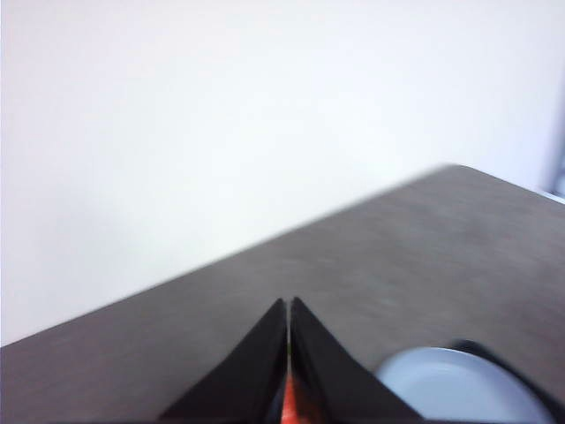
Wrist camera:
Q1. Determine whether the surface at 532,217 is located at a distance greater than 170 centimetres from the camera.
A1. nope

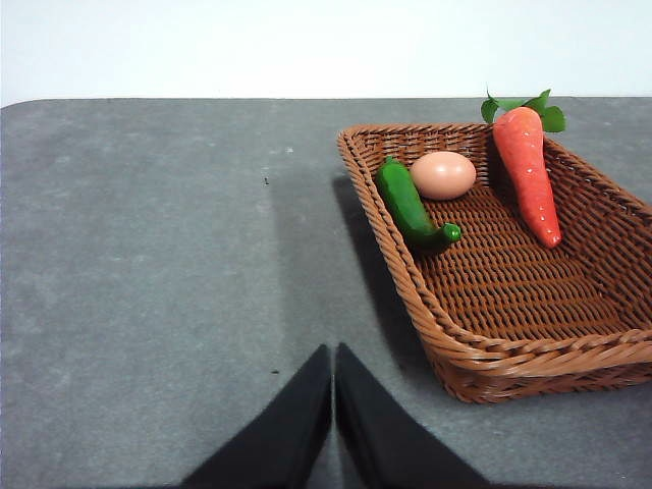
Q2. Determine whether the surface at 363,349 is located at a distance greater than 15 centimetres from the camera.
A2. yep

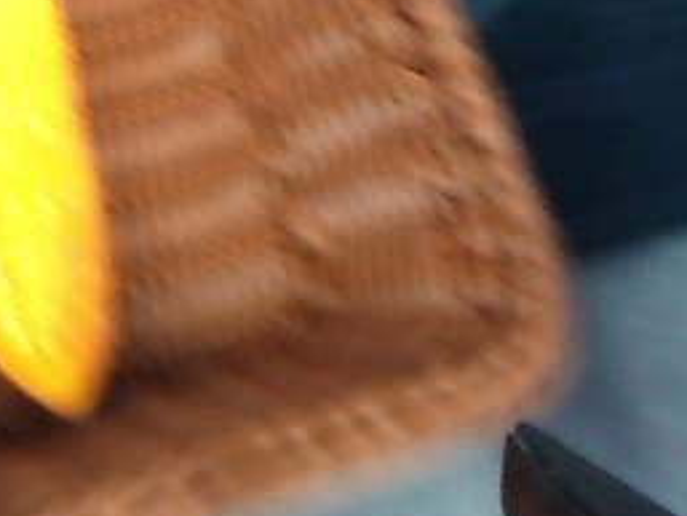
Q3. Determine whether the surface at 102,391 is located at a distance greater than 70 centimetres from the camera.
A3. nope

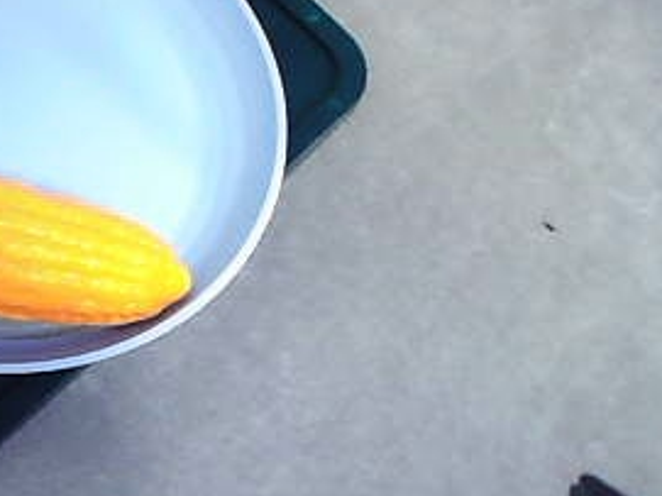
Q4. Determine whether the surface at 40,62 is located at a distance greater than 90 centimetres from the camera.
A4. nope

